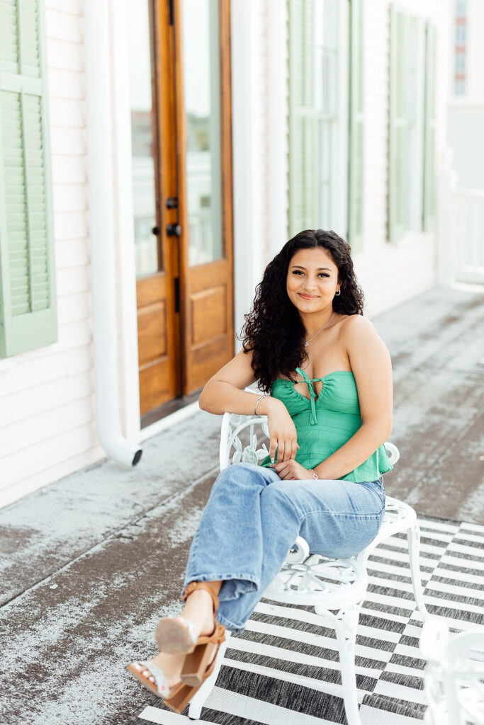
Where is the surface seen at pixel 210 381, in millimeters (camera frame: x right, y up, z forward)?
(-87, -53, 2414)

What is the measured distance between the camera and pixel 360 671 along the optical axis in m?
2.27

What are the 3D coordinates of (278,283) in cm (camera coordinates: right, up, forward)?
(10, 22, 239)

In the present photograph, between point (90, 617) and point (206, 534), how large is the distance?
0.83 metres

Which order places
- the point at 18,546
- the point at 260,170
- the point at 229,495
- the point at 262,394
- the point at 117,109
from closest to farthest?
the point at 229,495 < the point at 262,394 < the point at 18,546 < the point at 117,109 < the point at 260,170

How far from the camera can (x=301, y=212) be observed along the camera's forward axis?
5.79 metres

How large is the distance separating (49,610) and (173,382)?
7.47 ft

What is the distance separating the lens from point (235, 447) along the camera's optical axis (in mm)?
2375

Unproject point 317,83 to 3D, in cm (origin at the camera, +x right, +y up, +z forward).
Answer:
(54, 199, 614)

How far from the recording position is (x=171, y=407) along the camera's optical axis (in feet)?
15.3

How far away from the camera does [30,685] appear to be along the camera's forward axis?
7.22 feet

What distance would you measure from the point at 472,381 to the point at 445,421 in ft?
3.07

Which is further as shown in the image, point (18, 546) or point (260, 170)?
point (260, 170)

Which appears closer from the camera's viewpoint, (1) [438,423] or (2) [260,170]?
(1) [438,423]

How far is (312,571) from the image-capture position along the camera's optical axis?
2086mm

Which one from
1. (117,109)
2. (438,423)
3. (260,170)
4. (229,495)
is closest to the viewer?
(229,495)

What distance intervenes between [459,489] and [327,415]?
1516 millimetres

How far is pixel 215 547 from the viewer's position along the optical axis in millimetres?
1874

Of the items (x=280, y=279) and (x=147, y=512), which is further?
(x=147, y=512)

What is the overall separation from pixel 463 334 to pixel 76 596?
4764mm

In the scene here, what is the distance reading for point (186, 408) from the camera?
4652 millimetres

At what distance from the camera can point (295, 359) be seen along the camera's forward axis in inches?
91.7

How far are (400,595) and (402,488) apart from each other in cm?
96
